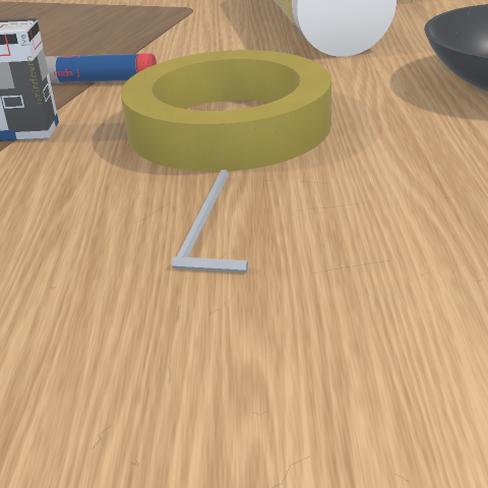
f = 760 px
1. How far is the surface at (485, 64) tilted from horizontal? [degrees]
63 deg.
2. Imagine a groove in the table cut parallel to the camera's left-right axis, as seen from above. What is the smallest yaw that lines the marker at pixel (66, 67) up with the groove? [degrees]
5 deg.
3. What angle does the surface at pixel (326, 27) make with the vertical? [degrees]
0 deg.
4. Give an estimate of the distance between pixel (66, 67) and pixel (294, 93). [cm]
16.5 cm.
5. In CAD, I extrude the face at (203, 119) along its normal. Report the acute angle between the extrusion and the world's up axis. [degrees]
1 deg.
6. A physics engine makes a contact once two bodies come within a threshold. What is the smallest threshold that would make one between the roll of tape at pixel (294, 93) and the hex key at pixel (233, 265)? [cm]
0.6 cm.
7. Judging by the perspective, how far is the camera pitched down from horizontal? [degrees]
32 deg.
